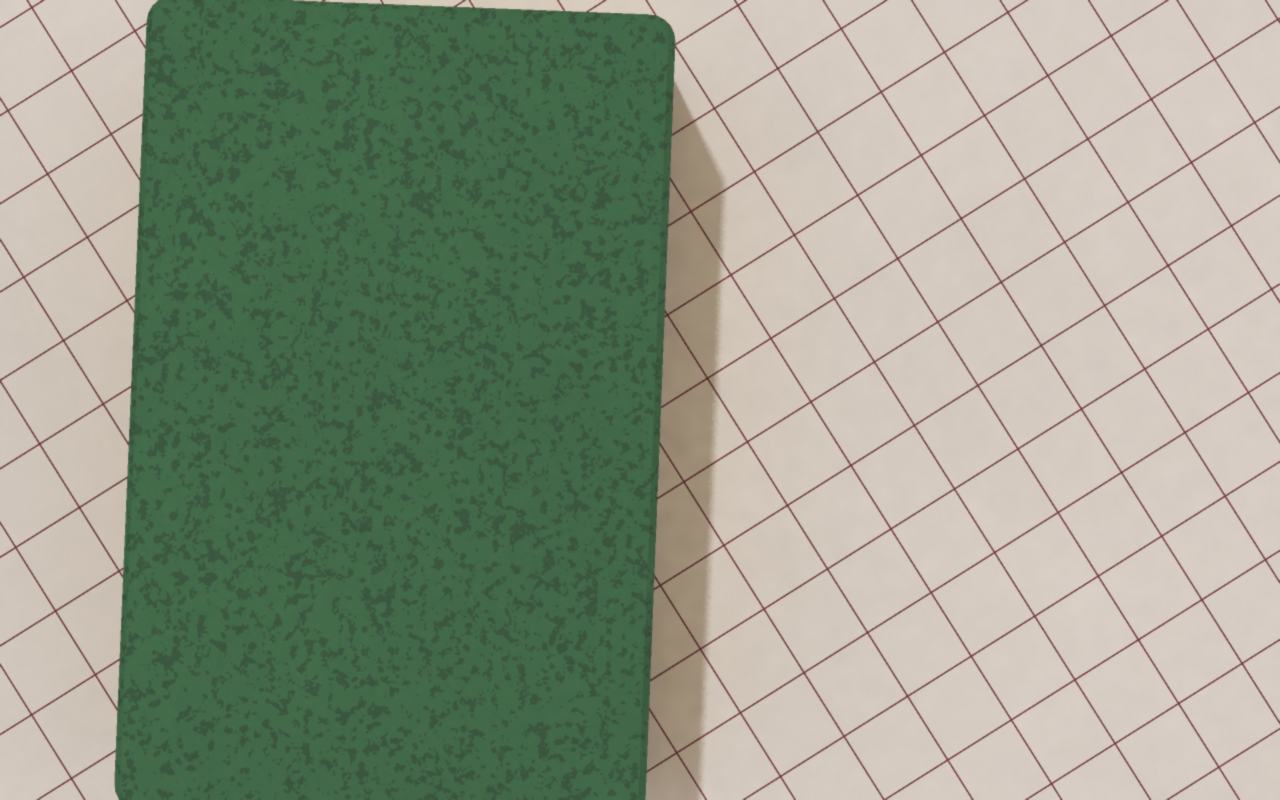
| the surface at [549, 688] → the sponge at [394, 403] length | 4.5cm |
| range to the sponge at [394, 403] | 34.8cm |
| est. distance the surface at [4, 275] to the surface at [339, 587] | 8.3cm |
